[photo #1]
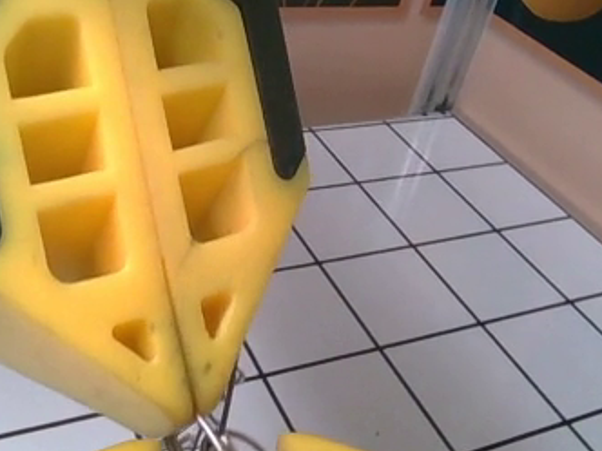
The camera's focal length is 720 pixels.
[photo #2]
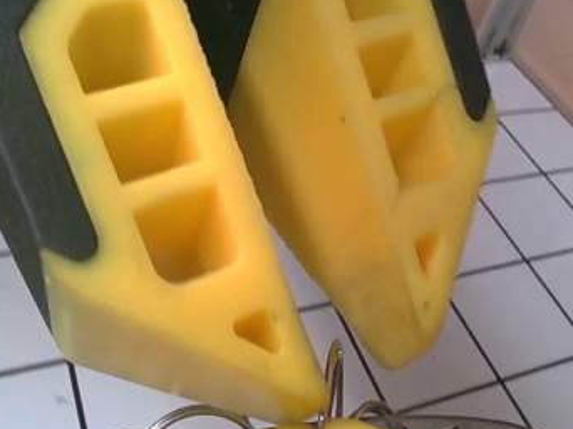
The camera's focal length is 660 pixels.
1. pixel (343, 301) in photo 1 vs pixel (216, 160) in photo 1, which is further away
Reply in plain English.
It's pixel (343, 301) in photo 1.
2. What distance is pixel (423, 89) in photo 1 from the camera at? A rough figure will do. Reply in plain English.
Depth: 0.96m.
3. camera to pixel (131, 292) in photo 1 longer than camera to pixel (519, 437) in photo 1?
No.
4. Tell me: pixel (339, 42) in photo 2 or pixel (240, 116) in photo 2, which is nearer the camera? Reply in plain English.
It looks like pixel (339, 42) in photo 2 is nearer.
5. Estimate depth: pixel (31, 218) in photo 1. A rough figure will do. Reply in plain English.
Somewhere near 0.08m.
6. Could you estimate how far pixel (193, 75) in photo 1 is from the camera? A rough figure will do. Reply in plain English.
Pixel (193, 75) in photo 1 sits about 0.10m away.
